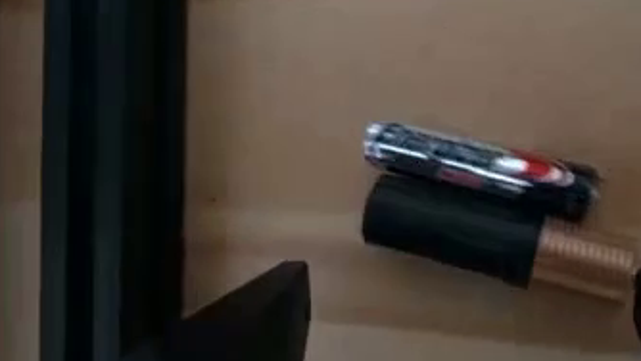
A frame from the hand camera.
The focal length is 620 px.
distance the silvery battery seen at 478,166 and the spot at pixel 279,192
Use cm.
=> 4.4 centimetres
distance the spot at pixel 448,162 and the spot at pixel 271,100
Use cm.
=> 4.2 centimetres
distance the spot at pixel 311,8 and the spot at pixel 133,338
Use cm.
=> 7.8 centimetres
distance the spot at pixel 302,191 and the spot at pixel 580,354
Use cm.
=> 6.4 centimetres
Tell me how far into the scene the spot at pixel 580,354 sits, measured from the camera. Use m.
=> 0.112 metres
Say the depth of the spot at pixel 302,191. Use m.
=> 0.133 metres
